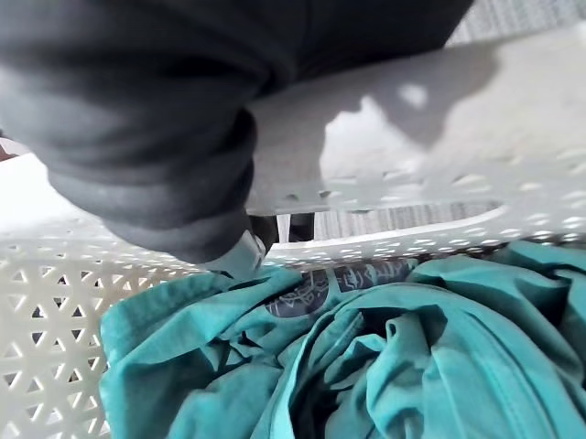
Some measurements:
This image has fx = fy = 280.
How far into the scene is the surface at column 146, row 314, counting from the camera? approx. 175 mm
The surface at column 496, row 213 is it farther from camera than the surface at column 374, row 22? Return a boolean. true
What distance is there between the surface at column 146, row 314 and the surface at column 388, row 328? approx. 145 mm
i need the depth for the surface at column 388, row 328 approx. 140 mm
